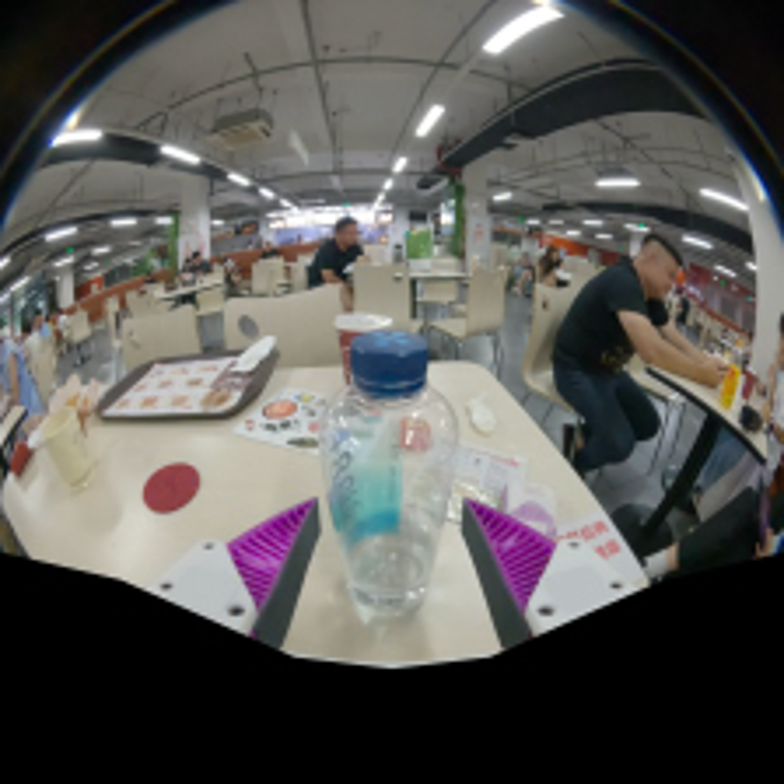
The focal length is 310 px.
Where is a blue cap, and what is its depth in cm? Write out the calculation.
Position in the image: (386, 365)
Edges: (351, 365), (425, 365)
Apparent size = 425 - 351 = 74 px
Physical size ≈ 2.8 cm
Depth = focal length × physical size / apparent size = 310 × 2.8 / 74 = 11.7 cm
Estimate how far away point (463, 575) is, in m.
0.222
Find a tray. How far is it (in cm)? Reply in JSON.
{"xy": [264, 369], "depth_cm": 52.8}
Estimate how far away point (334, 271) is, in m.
2.384
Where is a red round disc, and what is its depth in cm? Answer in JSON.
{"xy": [169, 488], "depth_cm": 28.4}
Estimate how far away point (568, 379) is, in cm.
107.1
